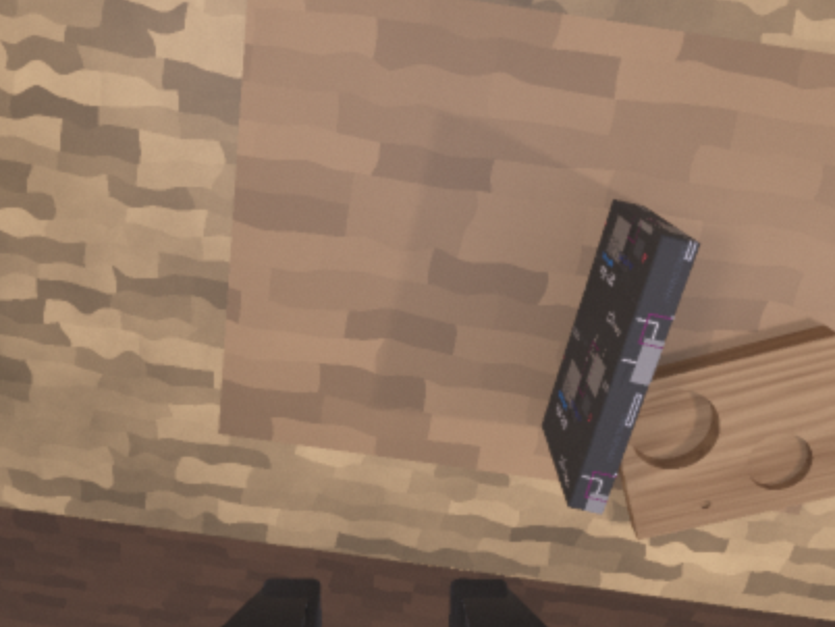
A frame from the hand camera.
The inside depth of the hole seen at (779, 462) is 0.3 in.
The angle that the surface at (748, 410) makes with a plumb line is 90°.
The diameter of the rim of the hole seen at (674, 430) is 2.0 in.
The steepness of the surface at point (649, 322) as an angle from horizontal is 0°.
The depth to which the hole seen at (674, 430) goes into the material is 0.5 in.
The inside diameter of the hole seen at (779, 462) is 1.4 in.
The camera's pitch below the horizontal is 73°.
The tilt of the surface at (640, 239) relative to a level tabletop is 90°.
